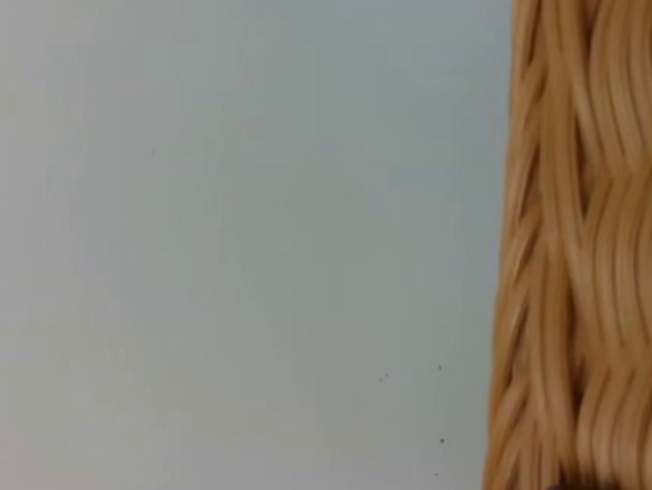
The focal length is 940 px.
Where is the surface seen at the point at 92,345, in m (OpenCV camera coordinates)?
(-0.060, 0.026, 0.241)

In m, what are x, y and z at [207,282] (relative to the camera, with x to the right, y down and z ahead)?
(-0.032, 0.010, 0.255)

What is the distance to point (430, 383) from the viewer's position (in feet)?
0.914

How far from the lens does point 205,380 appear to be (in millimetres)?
252

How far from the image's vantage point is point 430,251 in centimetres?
28.2

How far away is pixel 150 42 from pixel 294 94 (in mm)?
43

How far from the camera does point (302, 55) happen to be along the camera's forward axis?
0.896ft

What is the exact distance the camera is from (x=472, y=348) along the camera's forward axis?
0.285 meters

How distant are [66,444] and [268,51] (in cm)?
12.1

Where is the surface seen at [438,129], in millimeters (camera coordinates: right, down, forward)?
(34, -35, 288)

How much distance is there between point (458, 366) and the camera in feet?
0.927

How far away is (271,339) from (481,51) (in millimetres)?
113

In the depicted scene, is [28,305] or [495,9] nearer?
[28,305]

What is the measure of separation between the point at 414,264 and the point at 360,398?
0.142 feet

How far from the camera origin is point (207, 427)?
251mm

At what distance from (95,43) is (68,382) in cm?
8.9

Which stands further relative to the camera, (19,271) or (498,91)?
(498,91)

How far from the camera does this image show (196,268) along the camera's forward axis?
254mm

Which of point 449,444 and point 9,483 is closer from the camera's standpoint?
point 9,483

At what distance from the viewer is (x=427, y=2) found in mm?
291

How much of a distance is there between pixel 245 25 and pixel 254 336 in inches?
3.44
